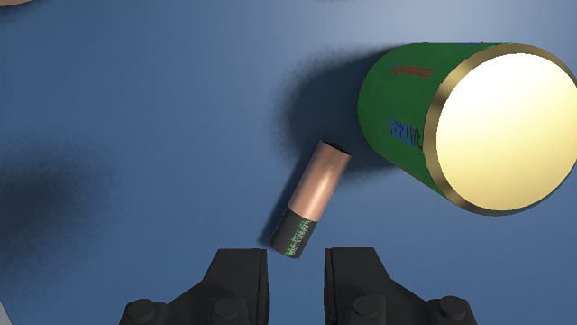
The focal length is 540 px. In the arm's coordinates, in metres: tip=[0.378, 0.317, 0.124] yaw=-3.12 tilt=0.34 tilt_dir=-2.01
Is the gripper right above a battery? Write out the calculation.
Battery: at (309, 199)
Where the gripper would land: (239, 127)
Error right in the picture ≈ 0.038 m
Error up in the picture ≈ -0.041 m
Picture right, in the arm's axes = (cos(yaw), sin(yaw)) = (cos(-3.12), sin(-3.12)) = (-1.000, -0.022)
Picture up, in the arm's axes = (-sin(yaw), cos(yaw)) = (0.022, -1.000)
Move = error right · picture right + error up · picture up = 0.038 · (-1.000, -0.022) + (-0.041) · (0.022, -1.000) = (-0.039, 0.040) m
New position = tip + move = (0.378, 0.317) + (-0.039, 0.040) = (0.339, 0.357) m
Distance to move = √((-0.039)² + 0.040²) = 0.056 m
Lined up (within 0.02 m)? 0.056 ≥ 0.02, so no
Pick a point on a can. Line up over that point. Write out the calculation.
Can: at (474, 121)
Where the gripper would land: (239, 127)
Error right in the picture ≈ 0.090 m
Error up in the picture ≈ 0.016 m
Picture right, in the arm's axes = (cos(yaw), sin(yaw)) = (cos(-3.12), sin(-3.12)) = (-1.000, -0.022)
Picture up, in the arm's axes = (-sin(yaw), cos(yaw)) = (0.022, -1.000)
Move = error right · picture right + error up · picture up = 0.090 · (-1.000, -0.022) + 0.016 · (0.022, -1.000) = (-0.090, -0.018) m
New position = tip + move = (0.378, 0.317) + (-0.090, -0.018) = (0.288, 0.299) m
Distance to move = √((-0.090)² + (-0.018)²) = 0.092 m
Lined up to begin with (within 0.02 m)? 0.092 ≥ 0.02, so no
